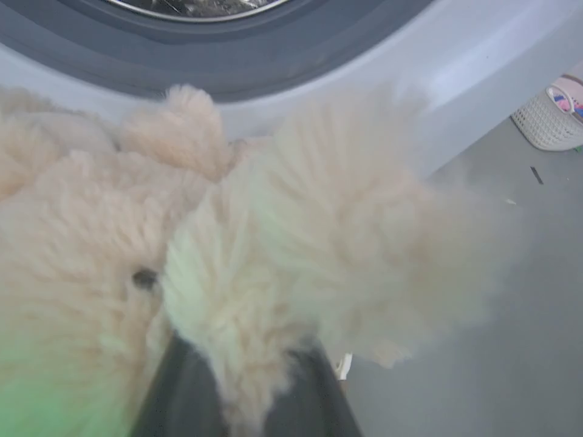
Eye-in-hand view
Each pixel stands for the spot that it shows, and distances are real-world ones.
how far is it the point at column 416, row 67 to the point at column 356, row 381
No need to be exact.
~462 millimeters.
Is it the point at column 60, row 55 or the point at column 356, row 381 that's closer to the camera?
The point at column 60, row 55.
how far is it the point at column 60, row 55 to the point at column 528, row 250
No need to be exact.
~1008 millimeters.
Guess how far the point at column 416, row 67 is from the lens. No need to be exact.
~241 millimeters.
Determine the distance from the point at column 424, row 45 to the point at column 573, row 222. No need to be exact.
~1044 millimeters.
In this picture, how far from the camera is the point at column 528, row 250? No need to be exact.
~817 millimeters.
I want to know how far the point at column 424, row 45 is from the camera. No need to be exact.
~224 millimeters.
Report the depth value at the point at column 573, row 222. No need to be exact.
~952 millimeters.
